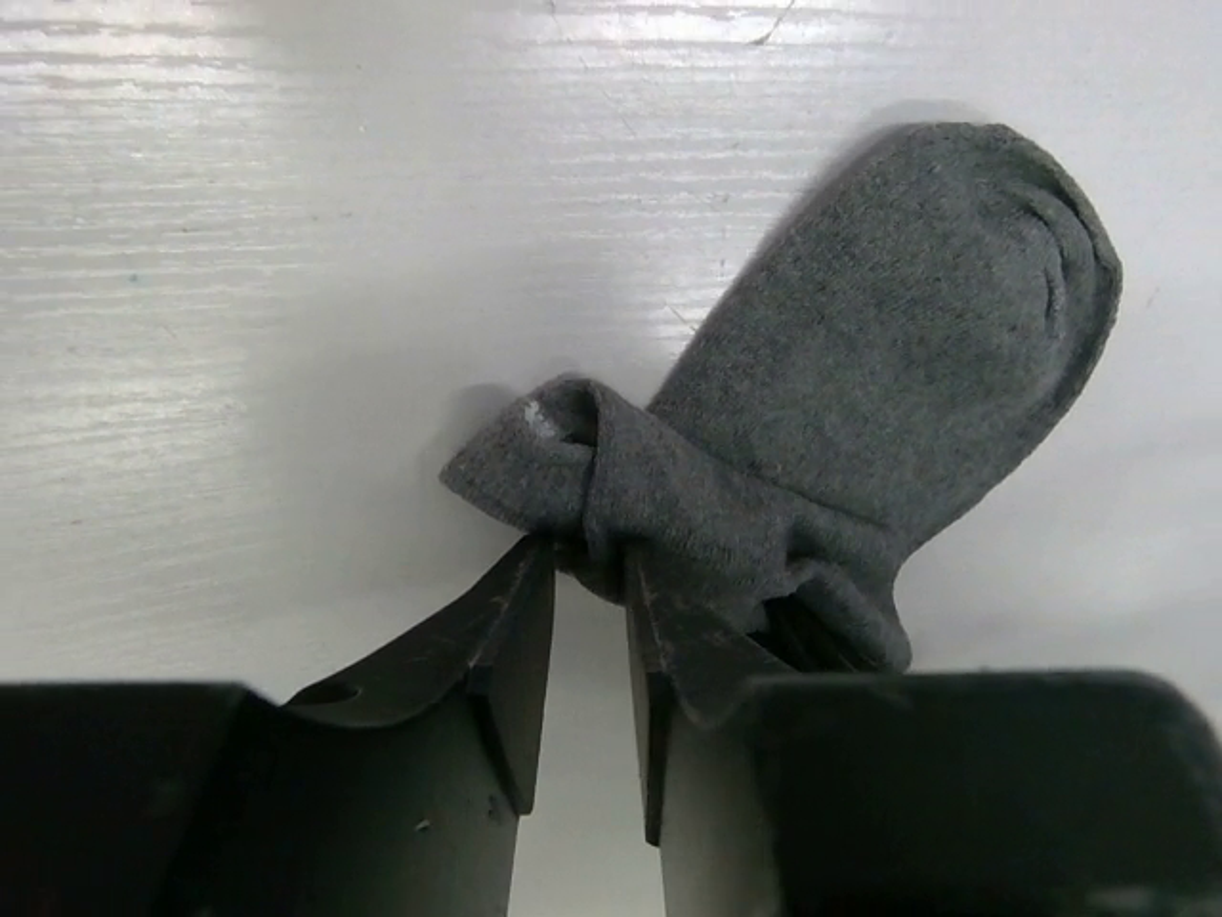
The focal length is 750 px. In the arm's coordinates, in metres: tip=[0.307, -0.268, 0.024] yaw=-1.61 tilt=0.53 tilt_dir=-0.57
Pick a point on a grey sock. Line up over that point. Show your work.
Grey sock: at (909, 335)
Spot straight below the gripper: (587, 550)
Error right in the image: about 0.070 m
Error up in the image: about 0.038 m
Image right, in the arm's axes = (cos(yaw), sin(yaw)) = (cos(-1.61), sin(-1.61)) = (-0.039, -0.999)
Image up, in the arm's axes = (-sin(yaw), cos(yaw)) = (0.999, -0.039)
Move = error right * image right + error up * image up = 0.070 * (-0.039, -0.999) + 0.038 * (0.999, -0.039) = (0.035, -0.071) m
Goal = tip + move = (0.307, -0.268) + (0.035, -0.071) = (0.342, -0.339) m
Distance to move = sqrt(0.035^2 + (-0.071)^2) = 0.079 m
Lined up before the move (within 0.02 m)? 0.079 >= 0.02, so no
